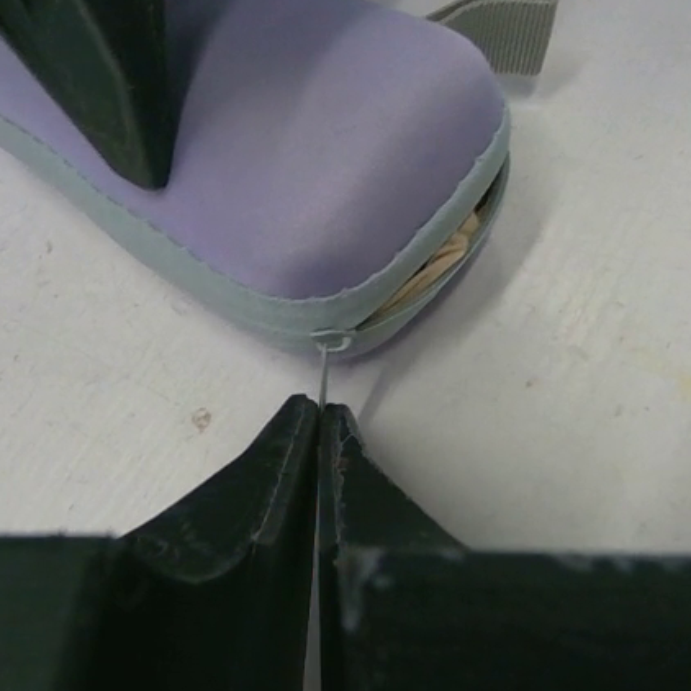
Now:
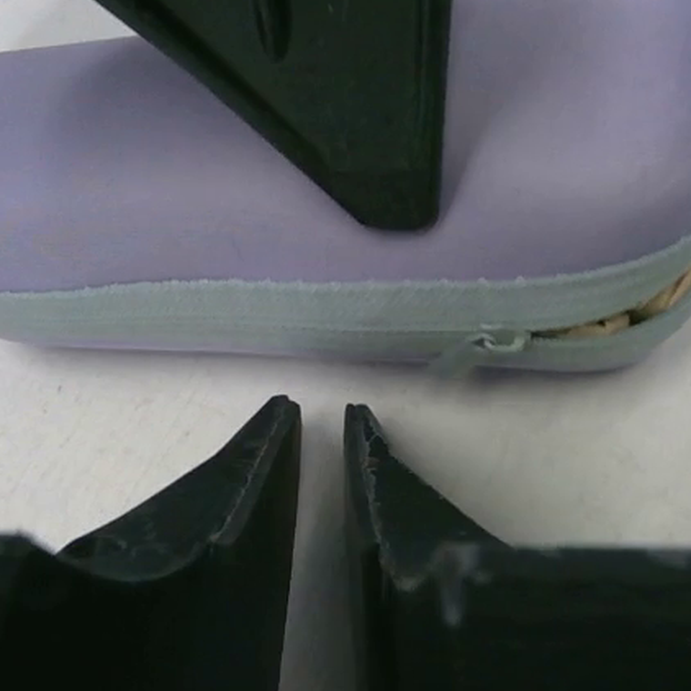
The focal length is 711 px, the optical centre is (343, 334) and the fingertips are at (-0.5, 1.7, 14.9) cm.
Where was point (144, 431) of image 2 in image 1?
[92, 408]
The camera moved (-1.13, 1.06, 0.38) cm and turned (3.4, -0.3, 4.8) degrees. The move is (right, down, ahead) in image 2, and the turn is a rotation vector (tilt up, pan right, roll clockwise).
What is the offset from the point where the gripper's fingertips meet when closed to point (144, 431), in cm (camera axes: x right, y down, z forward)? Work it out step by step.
Same point in image 1: (92, 408)
Lens distortion: small
Corrected for the turn = (92, 408) rotated by (-3.4, 0.3, -4.8) degrees = (103, 472)
Parallax in x = 103 - 144 = -41 px
Pixels from centre = 103 - 343 = -240 px
Depth = (focal length * move right - pixels from centre * move ahead) / parallax = (711 * (-1.13) - (-240) * 0.38) / (-41) = (-803.43 - (-91.2)) / (-41) = -712.23 / (-41) = 17.4 cm
Right of the camera = (x - centre x) * depth / focal length = (144 - 343) * 17.4 / 711 = -4.9 cm
Down from the camera = (y - centre y) * depth / focal length = (431 - 334) * 17.4 / 711 = 2.4 cm
Offset = (right, down, depth) - fingertips = (-4.9, 2.4, 17.4) - (-0.5, 1.7, 14.9) = (-4.4, 0.7, 2.5) cm
Between the fingers? no
